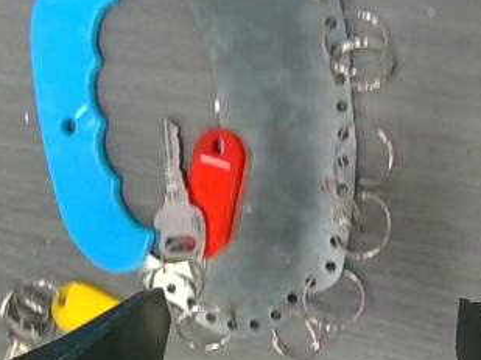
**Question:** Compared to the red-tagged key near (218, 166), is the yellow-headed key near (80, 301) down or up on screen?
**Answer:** down

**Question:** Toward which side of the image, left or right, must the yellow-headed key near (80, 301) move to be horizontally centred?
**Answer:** right

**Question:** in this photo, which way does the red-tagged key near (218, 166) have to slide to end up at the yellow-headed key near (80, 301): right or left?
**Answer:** left

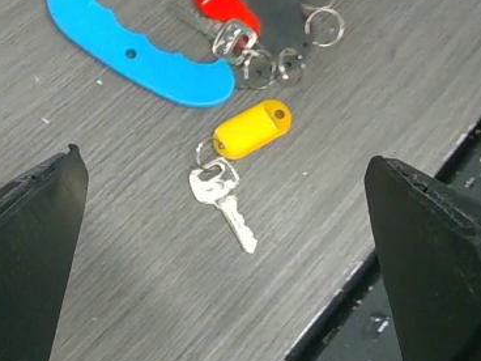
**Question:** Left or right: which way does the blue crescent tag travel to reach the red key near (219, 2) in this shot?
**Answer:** right

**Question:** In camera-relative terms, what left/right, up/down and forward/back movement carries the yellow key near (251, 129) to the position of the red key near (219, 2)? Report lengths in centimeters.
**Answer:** left 1.9 cm, up 7.4 cm, forward 1.7 cm

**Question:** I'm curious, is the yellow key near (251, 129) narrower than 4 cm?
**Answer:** yes

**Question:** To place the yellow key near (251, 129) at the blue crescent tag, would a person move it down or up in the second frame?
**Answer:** up

